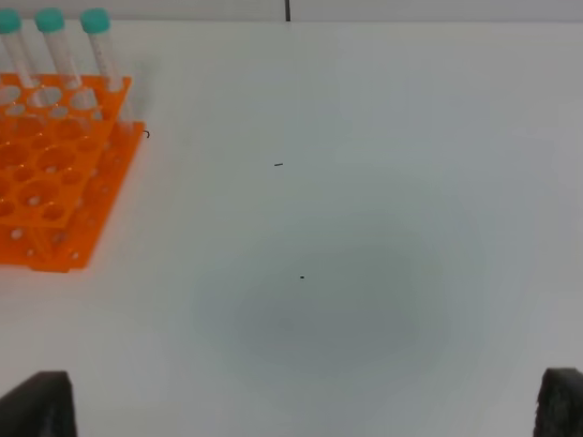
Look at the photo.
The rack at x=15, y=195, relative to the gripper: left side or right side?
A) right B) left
B
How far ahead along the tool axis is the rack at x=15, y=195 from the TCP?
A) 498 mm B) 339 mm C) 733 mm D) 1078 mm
B
